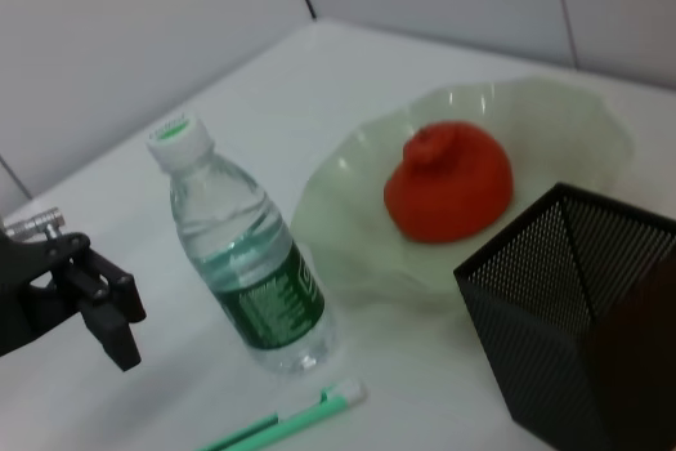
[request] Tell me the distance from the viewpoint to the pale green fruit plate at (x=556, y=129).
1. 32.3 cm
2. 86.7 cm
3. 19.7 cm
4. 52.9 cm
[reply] 4.
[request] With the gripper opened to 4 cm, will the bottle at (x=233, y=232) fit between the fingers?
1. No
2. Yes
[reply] 1.
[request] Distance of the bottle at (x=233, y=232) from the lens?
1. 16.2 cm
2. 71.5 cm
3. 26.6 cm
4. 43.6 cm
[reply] 4.
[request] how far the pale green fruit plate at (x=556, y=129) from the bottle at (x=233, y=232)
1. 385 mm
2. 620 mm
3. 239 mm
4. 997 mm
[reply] 3.
